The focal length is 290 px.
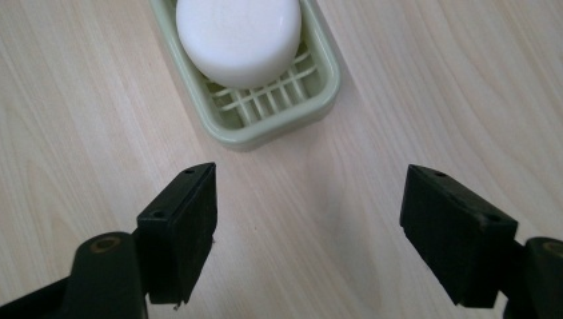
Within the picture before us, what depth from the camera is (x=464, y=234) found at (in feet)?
0.23

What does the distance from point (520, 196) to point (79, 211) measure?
296 millimetres

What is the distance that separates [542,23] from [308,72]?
0.545 feet

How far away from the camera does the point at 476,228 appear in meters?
0.07

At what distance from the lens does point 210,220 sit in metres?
0.09

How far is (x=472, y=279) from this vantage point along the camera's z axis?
0.07 m

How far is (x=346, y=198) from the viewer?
0.633 feet

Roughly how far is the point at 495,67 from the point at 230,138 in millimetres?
185

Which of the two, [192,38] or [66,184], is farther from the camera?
[66,184]

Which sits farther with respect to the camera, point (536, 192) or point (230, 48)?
point (536, 192)

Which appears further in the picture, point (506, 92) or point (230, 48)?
point (506, 92)

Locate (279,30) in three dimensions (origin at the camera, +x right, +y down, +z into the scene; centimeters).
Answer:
(-0.1, -6.4, 14.4)

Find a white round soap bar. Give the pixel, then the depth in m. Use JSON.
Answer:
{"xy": [236, 35], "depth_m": 0.143}

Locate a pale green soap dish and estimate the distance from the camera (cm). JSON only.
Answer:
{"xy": [266, 123], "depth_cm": 16.4}

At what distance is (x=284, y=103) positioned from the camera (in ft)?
0.59

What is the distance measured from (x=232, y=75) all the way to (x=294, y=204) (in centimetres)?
9.2

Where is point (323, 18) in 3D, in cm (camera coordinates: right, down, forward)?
(2.9, -9.7, 19.9)

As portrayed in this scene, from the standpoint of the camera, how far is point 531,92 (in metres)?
0.20

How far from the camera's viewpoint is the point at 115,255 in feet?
0.20
